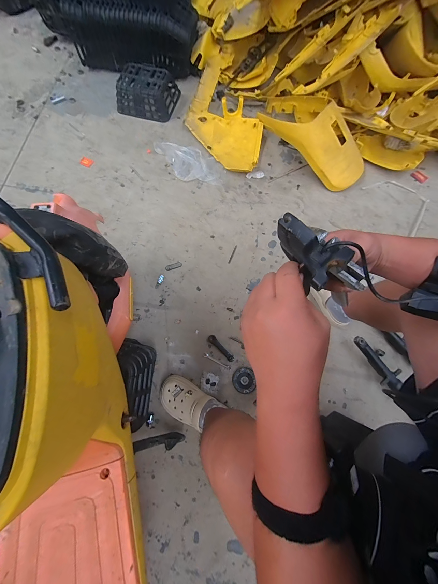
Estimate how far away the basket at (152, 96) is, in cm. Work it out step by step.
Opposite edges: (115, 93), (180, 93)
Actual size across the view ≈ 35.9 cm
Size in the image = 180 - 115 = 65 px
Focal length ≈ 220 px
Distance = focal length · actual size / size in the image = 220 · 35.9 / 65 = 121.5 cm
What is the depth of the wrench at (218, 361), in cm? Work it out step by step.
Opposite edges: (203, 354), (230, 369)
Actual size across the view ≈ 11.6 cm
Size in the image = √((230 - 203)² + (369 - 354)²) = 31 px
Distance = focal length · actual size / size in the image = 220 · 11.6 / 31 = 82.3 cm
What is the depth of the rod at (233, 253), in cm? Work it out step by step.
Opposite edges: (236, 245), (229, 263)
Actual size across the view ≈ 8.9 cm
Size in the image = √((236 - 229)² + (263 - 245)²) = 19 px
Distance = focal length · actual size / size in the image = 220 · 8.9 / 19 = 103.1 cm
